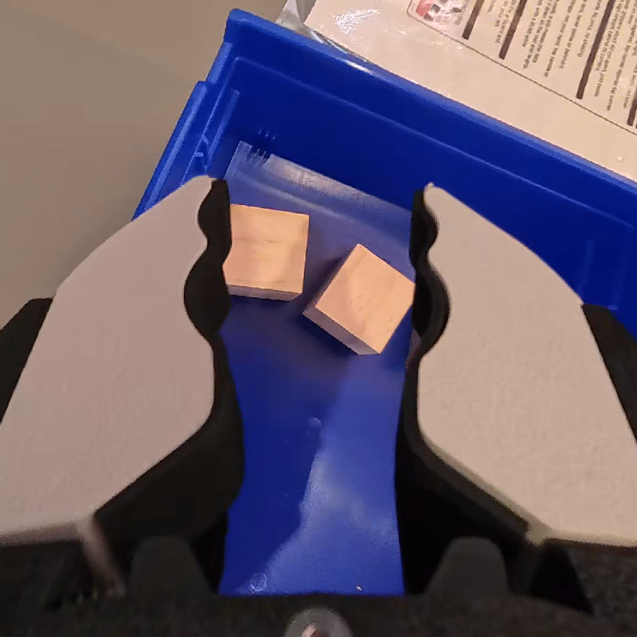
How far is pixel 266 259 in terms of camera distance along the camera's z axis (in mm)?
276

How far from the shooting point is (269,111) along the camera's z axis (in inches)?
10.84

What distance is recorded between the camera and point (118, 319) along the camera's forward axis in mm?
88

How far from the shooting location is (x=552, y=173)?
0.252 meters

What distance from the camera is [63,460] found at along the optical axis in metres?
0.070

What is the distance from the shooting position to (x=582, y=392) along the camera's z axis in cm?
8.0

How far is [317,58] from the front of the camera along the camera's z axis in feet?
0.743

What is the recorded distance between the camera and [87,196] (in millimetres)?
302
